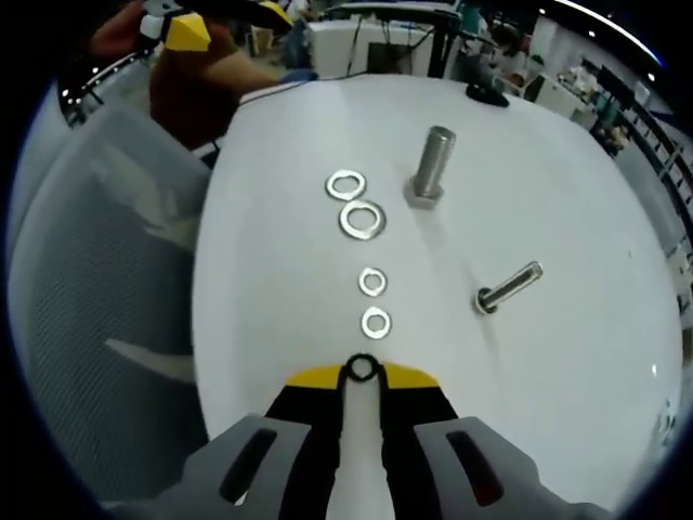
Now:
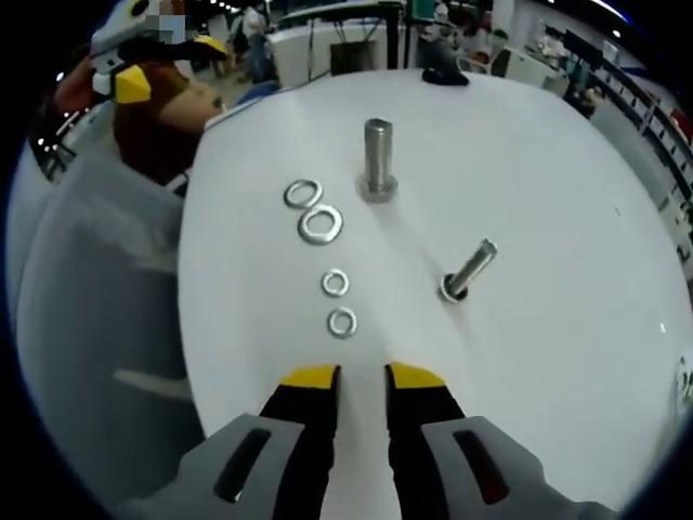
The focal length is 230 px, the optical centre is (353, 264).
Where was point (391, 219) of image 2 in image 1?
[433, 226]
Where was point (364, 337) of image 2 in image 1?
[396, 340]
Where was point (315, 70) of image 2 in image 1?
[354, 66]
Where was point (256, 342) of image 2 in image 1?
[279, 331]
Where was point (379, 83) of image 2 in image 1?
[424, 90]
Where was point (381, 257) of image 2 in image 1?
[421, 263]
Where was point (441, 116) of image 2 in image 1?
[483, 134]
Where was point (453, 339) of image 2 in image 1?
[478, 354]
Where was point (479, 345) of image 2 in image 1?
[500, 362]
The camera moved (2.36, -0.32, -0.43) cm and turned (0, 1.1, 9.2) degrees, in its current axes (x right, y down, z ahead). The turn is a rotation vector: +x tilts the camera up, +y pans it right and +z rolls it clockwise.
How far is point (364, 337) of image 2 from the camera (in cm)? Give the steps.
In image 1: (396, 340)
Lens distortion: small
With the camera's turn undone = (396, 340) rotated by (0, -1.1, -9.2) degrees = (403, 332)
Disparity in x = 403 − 364 = 39 px
Pixels from centre = 403 − 353 = 50 px
Depth = (focal length × move right − pixels from centre × move ahead) / disparity = (230 × 2.36 − 50 × (-0.43)) / 39 = (542.8 − (-21.5)) / 39 = 564.3 / 39 = 14.5 cm
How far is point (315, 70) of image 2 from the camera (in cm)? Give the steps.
In image 1: (354, 66)
Lens distortion: too large to triangulate
Depth by eye ≈ 133.8 cm
